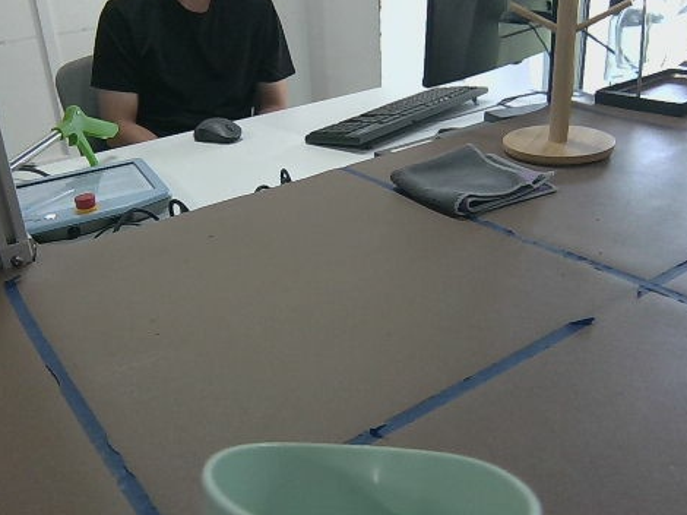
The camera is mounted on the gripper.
point (674, 275) farther than point (132, 392) by	11.0 cm
front-most of point (681, 247), point (462, 435)	point (462, 435)
deeper object, point (490, 303) vs point (168, 5)	point (168, 5)
estimated 3D distance, point (186, 97) to point (674, 275)	138.1 cm
